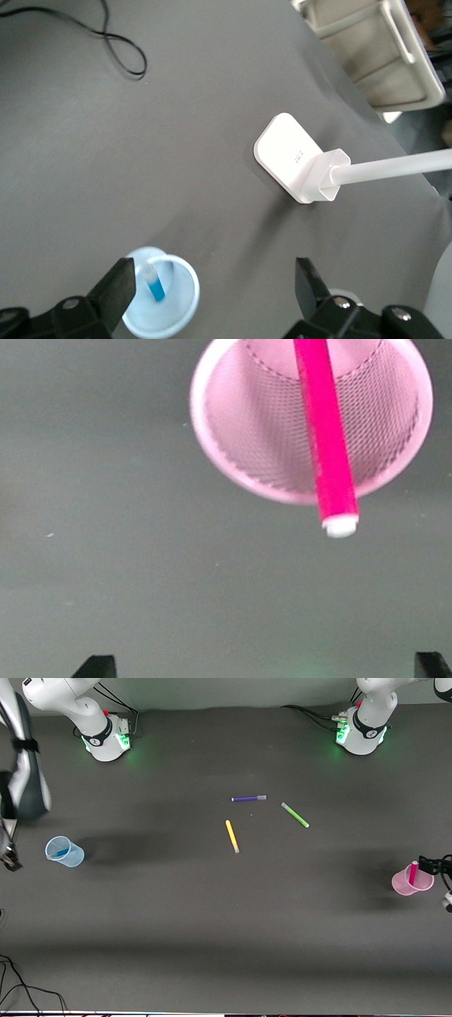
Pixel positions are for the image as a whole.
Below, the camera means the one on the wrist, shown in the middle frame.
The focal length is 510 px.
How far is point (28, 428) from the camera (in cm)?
31.5
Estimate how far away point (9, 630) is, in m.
0.476
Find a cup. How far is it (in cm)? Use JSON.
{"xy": [250, 418], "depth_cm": 23.5}
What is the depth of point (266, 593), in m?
0.426
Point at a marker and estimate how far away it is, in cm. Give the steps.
Position in the image: (321, 418)
Edges: (310, 429), (342, 424)
Size in pixels = sqrt((342 - 310)**2 + (429 - 424)**2) = 32 px
Physical size ~ 1.3 cm
Depth = focal length * physical size / size in pixels = 510 * 1.3 / 32 = 20.7 cm
